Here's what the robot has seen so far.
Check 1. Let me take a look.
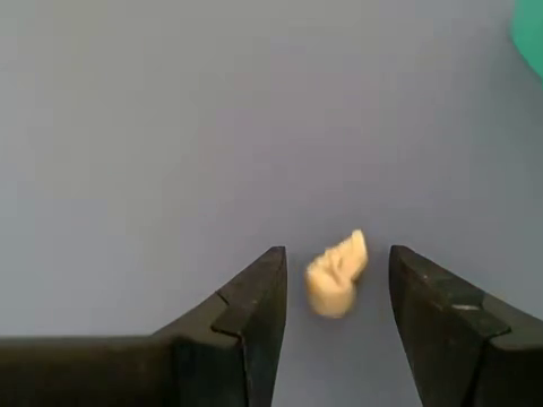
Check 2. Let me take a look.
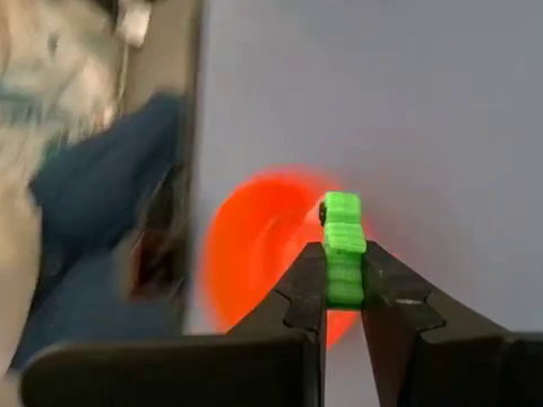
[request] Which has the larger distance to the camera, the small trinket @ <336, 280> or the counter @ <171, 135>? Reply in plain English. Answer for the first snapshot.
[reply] Probably the counter.
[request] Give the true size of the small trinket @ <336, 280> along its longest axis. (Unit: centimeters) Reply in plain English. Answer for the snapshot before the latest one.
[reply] Probably 2.3 cm.
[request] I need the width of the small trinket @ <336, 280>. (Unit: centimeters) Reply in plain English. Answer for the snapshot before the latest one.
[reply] About 1.5 cm, judging by the image.
